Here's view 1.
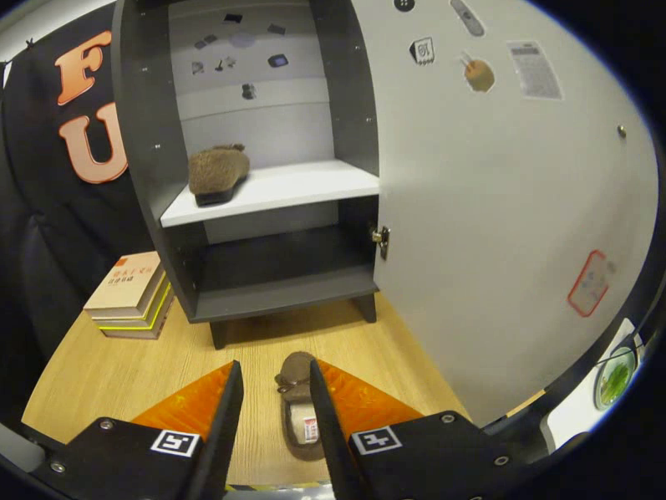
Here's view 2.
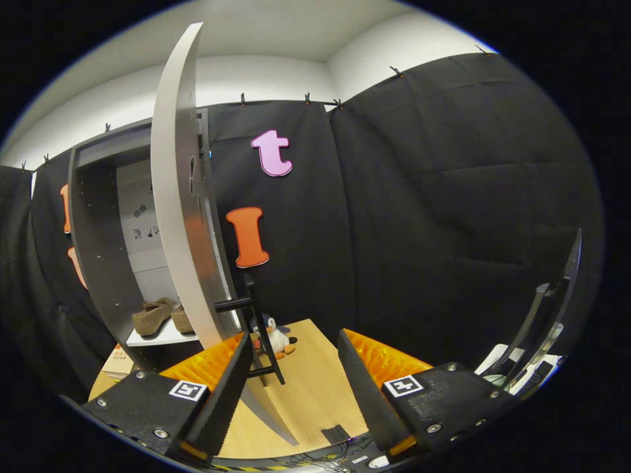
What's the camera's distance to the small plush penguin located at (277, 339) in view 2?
Approx. 63.3 centimetres
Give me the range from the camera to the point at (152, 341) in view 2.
Approx. 35.9 centimetres
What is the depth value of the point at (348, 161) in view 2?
Approx. 101.3 centimetres
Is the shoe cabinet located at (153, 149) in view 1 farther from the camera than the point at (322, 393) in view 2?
No
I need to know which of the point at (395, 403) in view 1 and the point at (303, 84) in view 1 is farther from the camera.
The point at (303, 84) in view 1
